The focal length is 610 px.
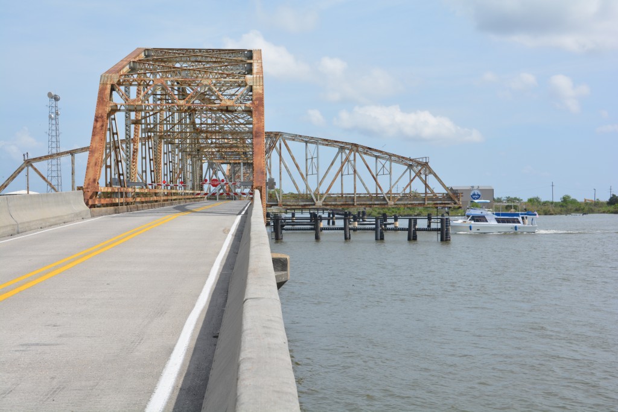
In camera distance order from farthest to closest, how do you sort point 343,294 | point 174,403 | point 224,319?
point 343,294, point 224,319, point 174,403

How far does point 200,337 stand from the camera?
24.8 feet

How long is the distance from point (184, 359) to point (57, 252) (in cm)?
957

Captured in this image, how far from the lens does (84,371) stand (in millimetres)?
6293

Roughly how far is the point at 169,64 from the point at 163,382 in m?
36.4

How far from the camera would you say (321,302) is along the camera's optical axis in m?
25.7

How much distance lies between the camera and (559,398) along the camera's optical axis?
1374 cm

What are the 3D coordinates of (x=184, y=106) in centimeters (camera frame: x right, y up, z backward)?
(-699, 561, -3438)

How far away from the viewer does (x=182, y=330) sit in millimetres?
7879

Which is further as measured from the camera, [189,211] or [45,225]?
[189,211]

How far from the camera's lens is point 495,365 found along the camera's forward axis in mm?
16094

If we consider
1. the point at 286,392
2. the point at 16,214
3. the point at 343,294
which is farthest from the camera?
the point at 343,294

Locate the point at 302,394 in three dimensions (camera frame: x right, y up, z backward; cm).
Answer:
(-15, -419, -1359)

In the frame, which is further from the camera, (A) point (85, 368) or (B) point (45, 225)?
(B) point (45, 225)

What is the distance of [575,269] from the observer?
39250 millimetres

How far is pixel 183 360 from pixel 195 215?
21699 mm

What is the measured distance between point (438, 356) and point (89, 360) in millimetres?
12071

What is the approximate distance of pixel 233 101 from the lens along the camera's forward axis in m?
35.7

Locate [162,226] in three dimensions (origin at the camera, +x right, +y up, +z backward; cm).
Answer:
(-527, -74, -2186)

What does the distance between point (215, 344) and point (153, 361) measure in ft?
2.77

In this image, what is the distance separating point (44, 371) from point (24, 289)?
15.1 feet

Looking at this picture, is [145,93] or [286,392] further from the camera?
[145,93]

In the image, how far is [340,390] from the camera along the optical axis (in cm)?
1386
